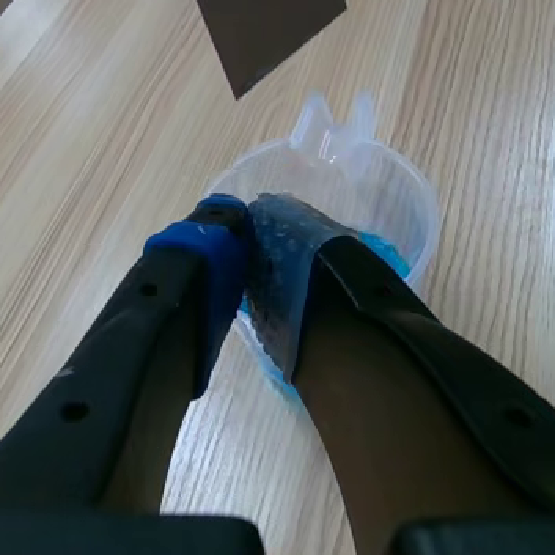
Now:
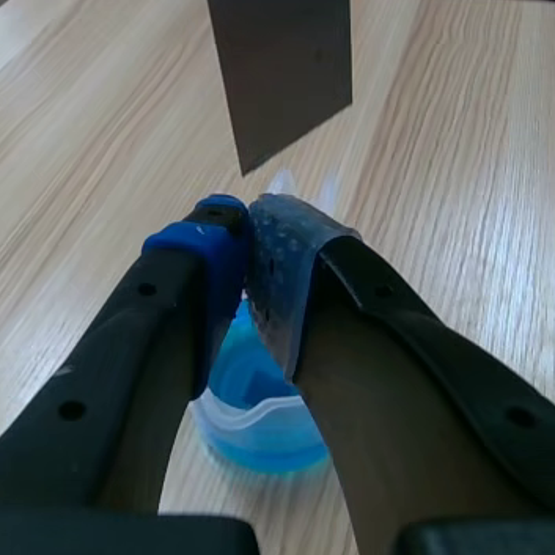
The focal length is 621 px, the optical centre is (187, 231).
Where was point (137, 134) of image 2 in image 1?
[172, 87]
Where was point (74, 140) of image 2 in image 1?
[112, 103]
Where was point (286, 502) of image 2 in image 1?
hidden
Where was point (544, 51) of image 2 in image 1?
out of view
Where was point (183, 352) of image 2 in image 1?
on the gripper
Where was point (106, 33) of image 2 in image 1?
out of view
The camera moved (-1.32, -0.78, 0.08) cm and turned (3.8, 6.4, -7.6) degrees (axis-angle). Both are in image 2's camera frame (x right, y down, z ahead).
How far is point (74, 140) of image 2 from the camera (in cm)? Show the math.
In image 1: (112, 103)
Lens distortion: small
Without the rotation = (112, 103) rotated by (-3.8, -6.4, 7.6) degrees = (57, 130)
Disparity in x = 57 − 74 = -17 px
Pixels from centre = 57 − 187 = -130 px
Depth = (focal length × move right − pixels from centre × move ahead) ÷ disparity = (621 × (-1.32) − (-130) × 0.08) ÷ (-17) = (-819.72 − (-10.4)) ÷ (-17) = -809.32 ÷ (-17) = 47.6 cm
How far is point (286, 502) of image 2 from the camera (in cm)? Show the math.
In image 1: hidden, so can't triangulate
Estimated depth ≈ 26.6 cm
